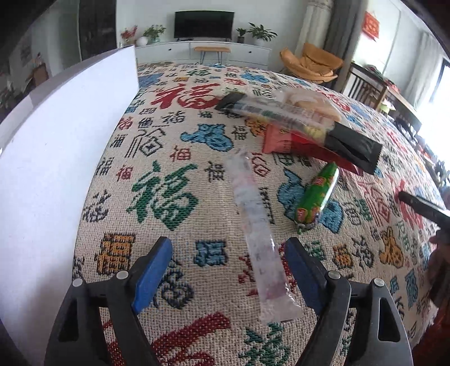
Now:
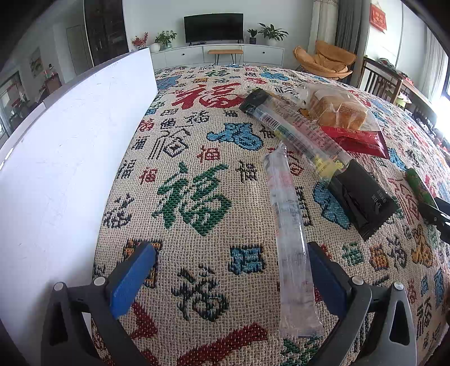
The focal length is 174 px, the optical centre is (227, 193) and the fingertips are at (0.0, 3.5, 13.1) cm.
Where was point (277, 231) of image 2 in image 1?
[246, 228]
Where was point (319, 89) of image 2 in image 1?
[295, 93]
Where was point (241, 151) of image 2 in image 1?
[211, 152]
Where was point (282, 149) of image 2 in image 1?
[248, 152]
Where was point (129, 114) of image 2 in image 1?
[109, 113]
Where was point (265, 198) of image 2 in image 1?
[230, 197]
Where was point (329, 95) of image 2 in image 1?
[303, 100]
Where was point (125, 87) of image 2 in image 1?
[107, 87]
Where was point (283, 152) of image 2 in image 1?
[248, 154]
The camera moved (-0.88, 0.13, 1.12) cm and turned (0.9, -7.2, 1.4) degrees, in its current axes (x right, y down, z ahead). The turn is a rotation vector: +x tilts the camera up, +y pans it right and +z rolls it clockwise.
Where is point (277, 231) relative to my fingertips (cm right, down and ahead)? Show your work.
Same point in image 1: (246, 228)
Lens distortion: too large to triangulate
Depth by eye ≈ 11.5 cm
Right of the camera ≈ 3.5 cm
Down from the camera ≈ 2.6 cm
Offset = (right, down, depth) - fingertips = (3.5, 2.6, 11.5) - (0.0, 3.5, 13.1) = (3.5, -0.9, -1.6) cm
If I closed now, would that point be between the fingertips? maybe
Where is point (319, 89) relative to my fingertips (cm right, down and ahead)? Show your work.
Same point in image 1: (295, 93)
Lens distortion: too large to triangulate
Depth by eye ≈ 18.5 cm
Right of the camera ≈ 12.8 cm
Down from the camera ≈ -14.6 cm
Offset = (right, down, depth) - fingertips = (12.8, -14.6, 18.5) - (0.0, 3.5, 13.1) = (12.8, -18.1, 5.4) cm
If I closed now, would that point be between the fingertips? no
